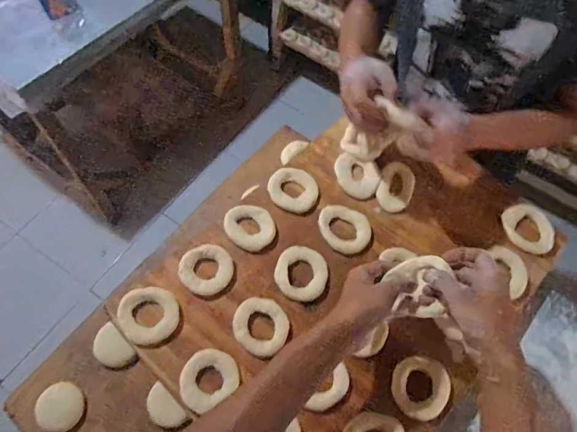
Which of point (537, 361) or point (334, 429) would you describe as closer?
point (334, 429)

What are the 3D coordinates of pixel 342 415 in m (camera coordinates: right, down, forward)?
(0.069, 0.254, 0.521)

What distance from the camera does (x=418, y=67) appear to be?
2.251ft

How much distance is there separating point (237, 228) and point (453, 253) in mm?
309

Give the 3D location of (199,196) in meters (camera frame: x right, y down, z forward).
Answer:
(-0.382, -0.085, 1.745)

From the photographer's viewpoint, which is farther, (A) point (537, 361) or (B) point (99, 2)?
(B) point (99, 2)

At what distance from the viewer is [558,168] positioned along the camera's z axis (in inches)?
58.69

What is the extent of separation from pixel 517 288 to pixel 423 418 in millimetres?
238

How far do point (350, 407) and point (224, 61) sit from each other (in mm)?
1466

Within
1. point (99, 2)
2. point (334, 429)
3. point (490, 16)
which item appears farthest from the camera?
point (99, 2)

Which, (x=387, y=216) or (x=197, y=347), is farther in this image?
(x=387, y=216)

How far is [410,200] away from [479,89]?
204mm

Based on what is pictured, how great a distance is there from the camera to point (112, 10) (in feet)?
4.07

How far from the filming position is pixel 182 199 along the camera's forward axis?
5.443 ft

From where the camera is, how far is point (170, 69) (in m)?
1.40

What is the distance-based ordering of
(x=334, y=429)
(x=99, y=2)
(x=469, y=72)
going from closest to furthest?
(x=334, y=429), (x=469, y=72), (x=99, y=2)

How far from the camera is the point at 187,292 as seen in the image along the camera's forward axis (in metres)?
0.58

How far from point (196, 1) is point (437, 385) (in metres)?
1.35

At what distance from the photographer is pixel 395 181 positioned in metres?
0.68

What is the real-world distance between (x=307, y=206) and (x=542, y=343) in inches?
16.34

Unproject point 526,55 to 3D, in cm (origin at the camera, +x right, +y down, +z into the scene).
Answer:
(33.4, -22.5, 57.3)

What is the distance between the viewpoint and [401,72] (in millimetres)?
713

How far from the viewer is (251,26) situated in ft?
5.93
